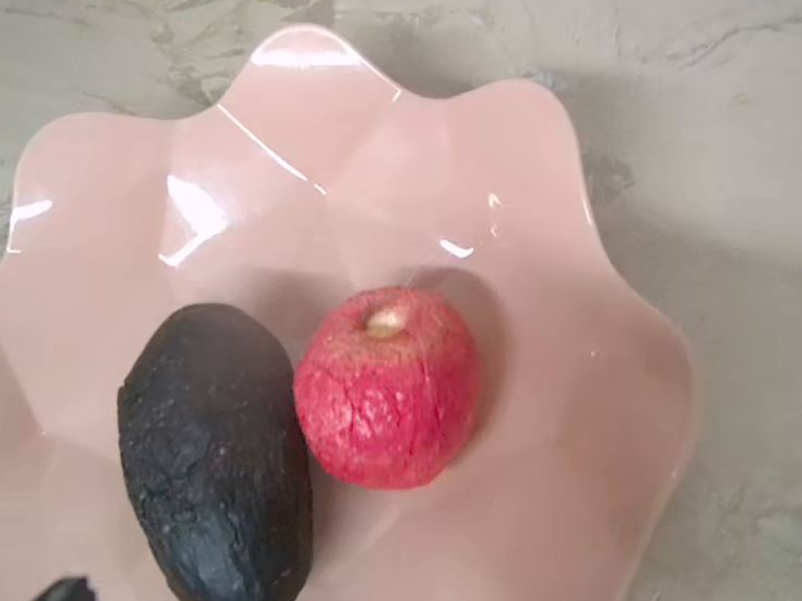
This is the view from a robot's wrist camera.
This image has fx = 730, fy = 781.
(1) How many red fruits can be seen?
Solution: There is one red fruit.
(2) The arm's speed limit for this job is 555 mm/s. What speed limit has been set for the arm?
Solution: The arm's speed limit is 555 mm/s.
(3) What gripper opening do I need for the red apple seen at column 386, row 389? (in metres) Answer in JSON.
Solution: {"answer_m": 0.056}
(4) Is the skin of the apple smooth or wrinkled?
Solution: The skin of the apple is wrinkled.
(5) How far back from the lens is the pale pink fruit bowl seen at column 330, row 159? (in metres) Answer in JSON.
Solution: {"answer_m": 0.277}
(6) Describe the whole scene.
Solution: A glossy, pale pink dish with a scalloped rim sits on a mottled grey surface. Inside it are a dark, elongated object that looks like an avocado and a wrinkled red apple beside it. A small piece of something dark shows at the bottom left edge of the view.
